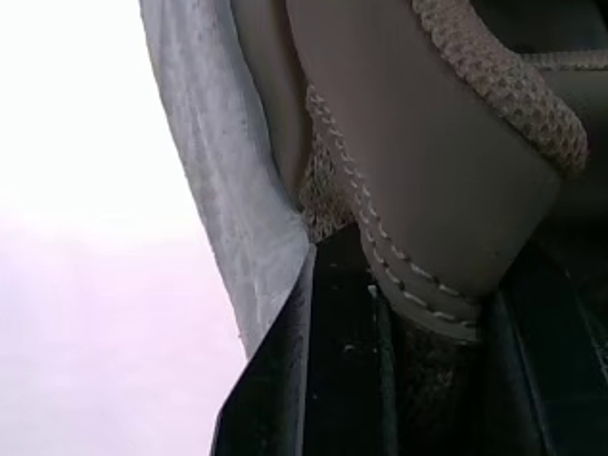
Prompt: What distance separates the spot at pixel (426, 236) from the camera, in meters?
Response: 0.071 meters.

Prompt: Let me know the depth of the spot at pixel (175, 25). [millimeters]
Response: 121 millimeters.

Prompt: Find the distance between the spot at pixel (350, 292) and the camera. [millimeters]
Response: 72 millimeters.

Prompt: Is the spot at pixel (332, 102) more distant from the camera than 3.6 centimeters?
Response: Yep.

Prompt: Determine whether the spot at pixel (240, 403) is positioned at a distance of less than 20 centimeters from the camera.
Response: Yep.

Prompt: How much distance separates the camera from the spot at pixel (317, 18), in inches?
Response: 3.2 inches.

